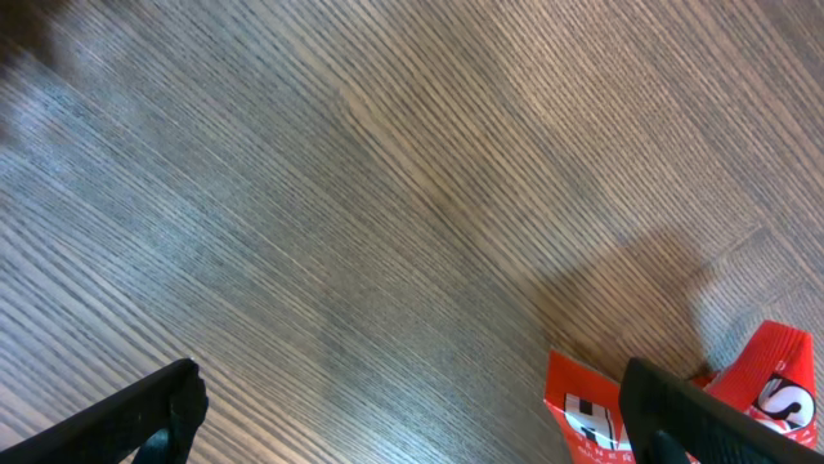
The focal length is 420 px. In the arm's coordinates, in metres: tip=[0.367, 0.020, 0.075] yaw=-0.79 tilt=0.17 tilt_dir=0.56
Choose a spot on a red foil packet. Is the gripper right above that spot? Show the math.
Red foil packet: at (765, 386)
Spot straight below the gripper: (403, 253)
Gap right in the picture ≈ 0.133 m
Gap up in the picture ≈ -0.038 m
Picture right, in the arm's axes = (cos(yaw), sin(yaw)) = (cos(-0.79), sin(-0.79)) = (0.704, -0.710)
Picture up, in the arm's axes = (-sin(yaw), cos(yaw)) = (0.710, 0.704)
Move = gap right × picture right + gap up × picture up = 0.133 × (0.704, -0.710) + (-0.038) × (0.710, 0.704) = (0.067, -0.121) m
New position = tip + move = (0.367, 0.020) + (0.067, -0.121) = (0.434, -0.101) m
Length of the move = √(0.067² + (-0.121)²) = 0.138 m
Lined up (within 0.02 m)? 0.138 ≥ 0.02, so no
